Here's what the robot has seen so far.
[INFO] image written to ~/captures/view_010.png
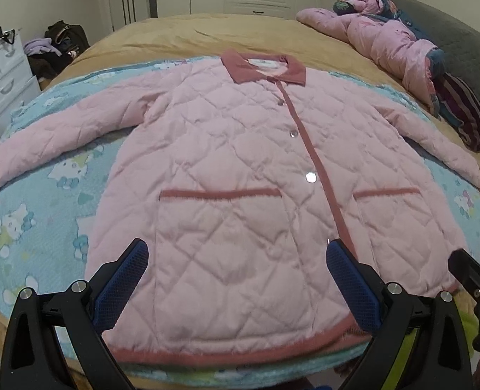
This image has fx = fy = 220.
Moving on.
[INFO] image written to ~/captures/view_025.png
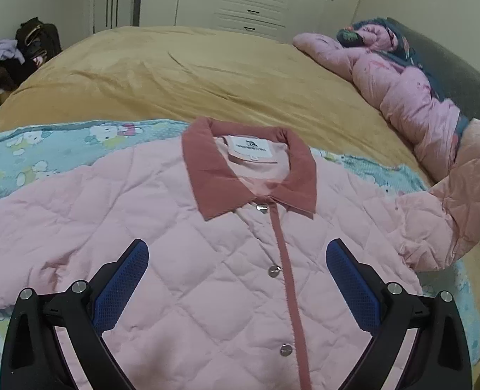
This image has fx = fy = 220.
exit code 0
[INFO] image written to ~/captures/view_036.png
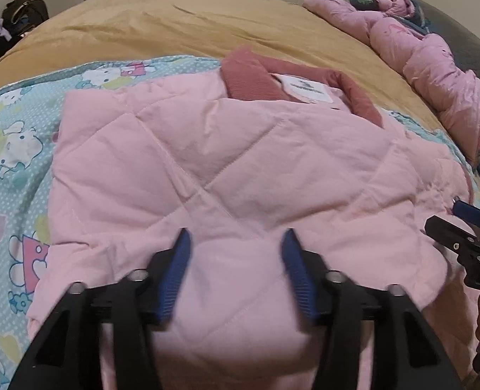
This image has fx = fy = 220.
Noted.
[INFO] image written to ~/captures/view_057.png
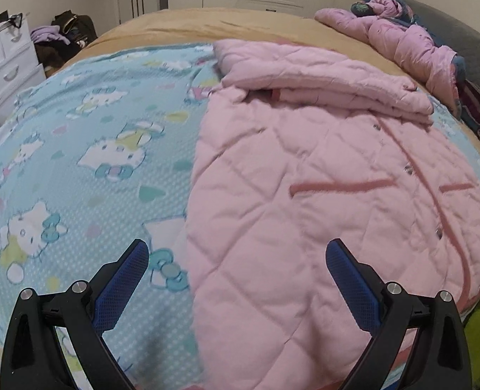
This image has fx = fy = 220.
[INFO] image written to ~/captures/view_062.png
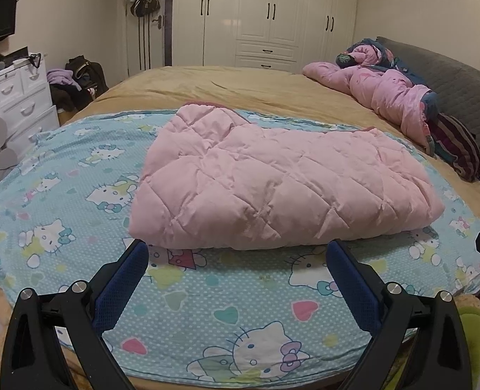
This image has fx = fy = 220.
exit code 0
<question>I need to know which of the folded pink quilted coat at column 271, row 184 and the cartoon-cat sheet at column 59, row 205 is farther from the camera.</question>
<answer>It would be the cartoon-cat sheet.</answer>
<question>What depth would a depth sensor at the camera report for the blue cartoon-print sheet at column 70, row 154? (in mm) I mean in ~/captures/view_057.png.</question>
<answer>Close to 227 millimetres.</answer>
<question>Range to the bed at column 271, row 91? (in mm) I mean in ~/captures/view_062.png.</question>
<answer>Estimated at 1023 millimetres.</answer>
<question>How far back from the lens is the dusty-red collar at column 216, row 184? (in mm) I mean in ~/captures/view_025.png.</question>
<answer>Its depth is about 297 millimetres.</answer>
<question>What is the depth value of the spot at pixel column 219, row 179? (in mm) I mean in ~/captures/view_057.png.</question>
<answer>It's 188 millimetres away.</answer>
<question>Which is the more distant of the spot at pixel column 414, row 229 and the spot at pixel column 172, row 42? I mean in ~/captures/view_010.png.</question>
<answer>The spot at pixel column 172, row 42.</answer>
